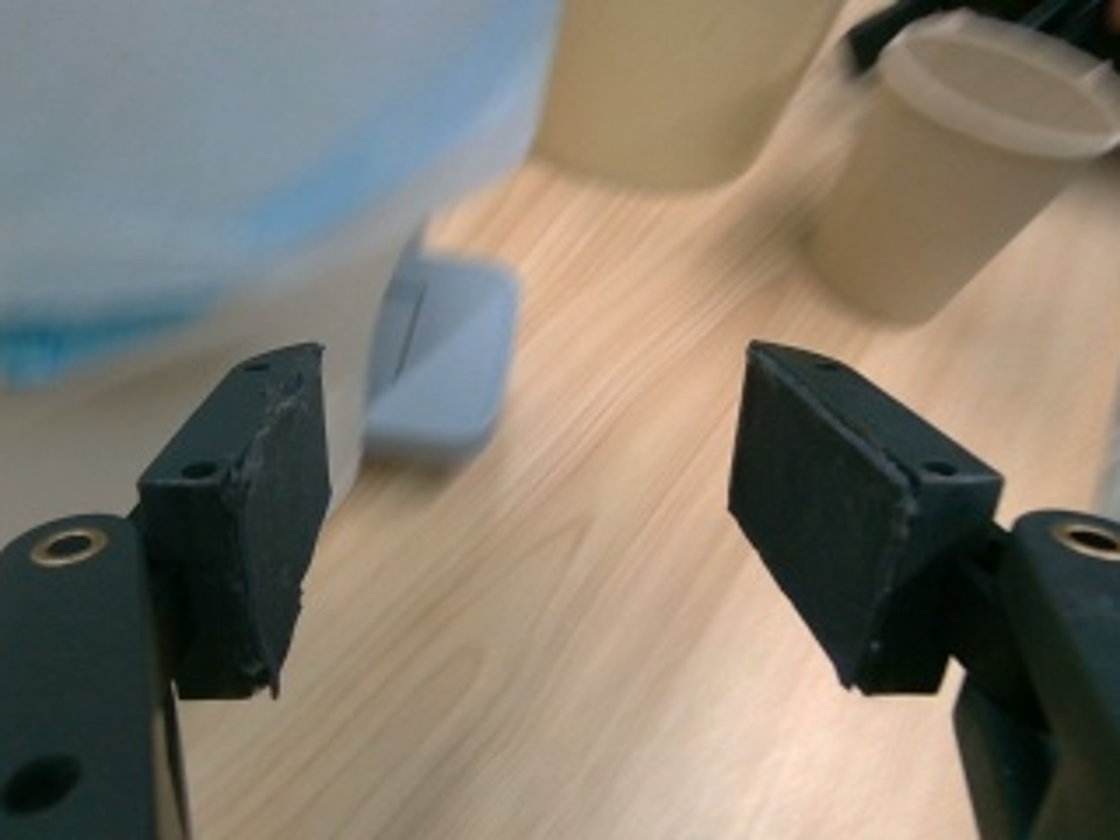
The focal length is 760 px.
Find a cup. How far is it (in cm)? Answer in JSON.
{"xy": [971, 166], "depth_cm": 23.0}
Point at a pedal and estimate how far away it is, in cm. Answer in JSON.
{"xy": [442, 351], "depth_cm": 20.5}
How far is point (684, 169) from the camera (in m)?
0.31
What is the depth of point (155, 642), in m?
0.06
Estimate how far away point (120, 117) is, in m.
0.08
